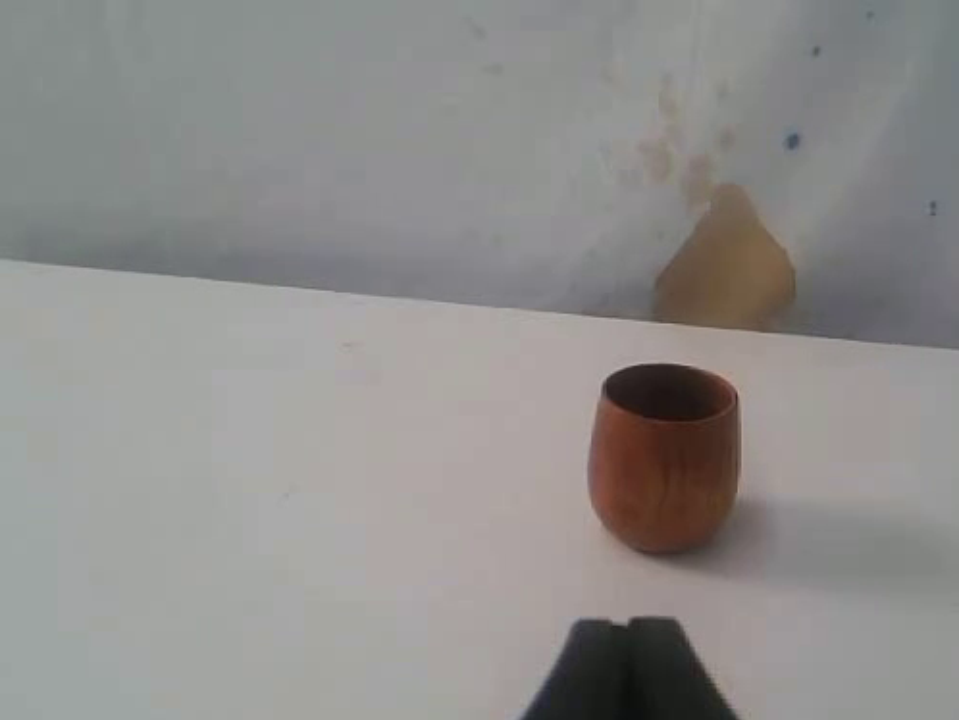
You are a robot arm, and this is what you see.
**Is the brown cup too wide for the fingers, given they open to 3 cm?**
Yes

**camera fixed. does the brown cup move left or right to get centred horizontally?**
Left

